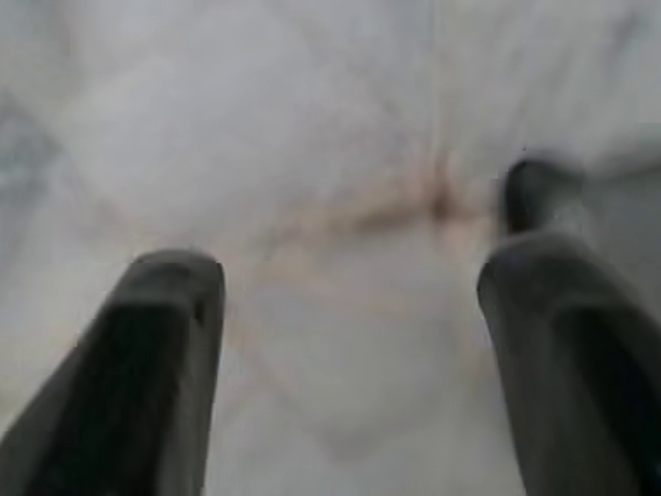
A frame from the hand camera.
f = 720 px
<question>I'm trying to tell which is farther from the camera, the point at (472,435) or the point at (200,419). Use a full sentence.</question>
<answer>Between the point at (472,435) and the point at (200,419), the greater distance from the camera belongs to the point at (472,435).</answer>
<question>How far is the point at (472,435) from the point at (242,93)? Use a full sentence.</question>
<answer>The segment joining the point at (472,435) and the point at (242,93) has a length of 14.2in.</answer>
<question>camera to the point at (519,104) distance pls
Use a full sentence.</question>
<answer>The estimated depth of the point at (519,104) from the camera is 23.5in.</answer>
